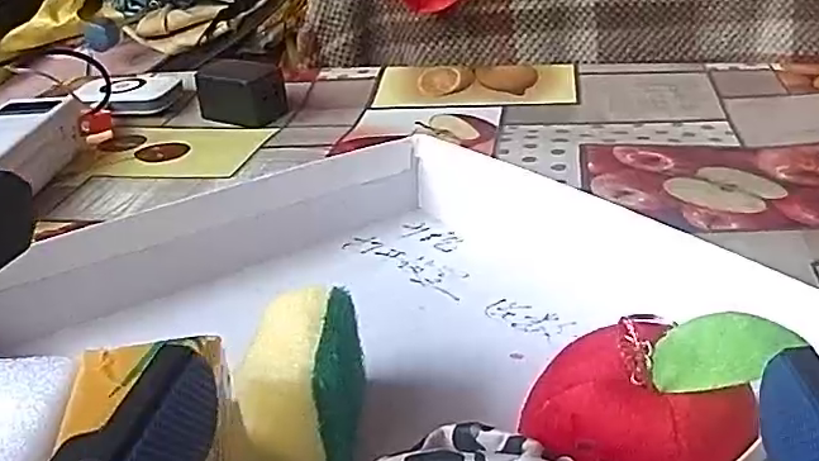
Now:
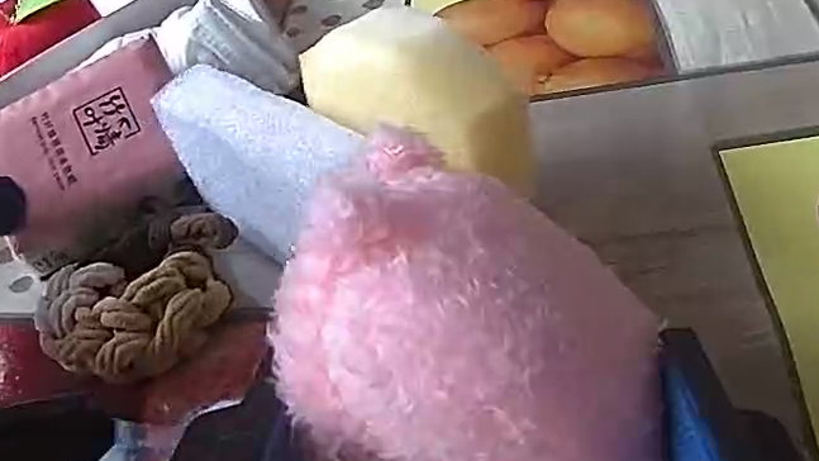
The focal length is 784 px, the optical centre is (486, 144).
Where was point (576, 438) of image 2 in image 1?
out of view
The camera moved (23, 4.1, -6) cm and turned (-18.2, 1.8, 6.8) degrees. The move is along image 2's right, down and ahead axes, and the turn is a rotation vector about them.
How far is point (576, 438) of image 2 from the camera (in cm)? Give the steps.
Match in image 1: out of view, so can't triangulate
Estimated depth ≈ 9.3 cm
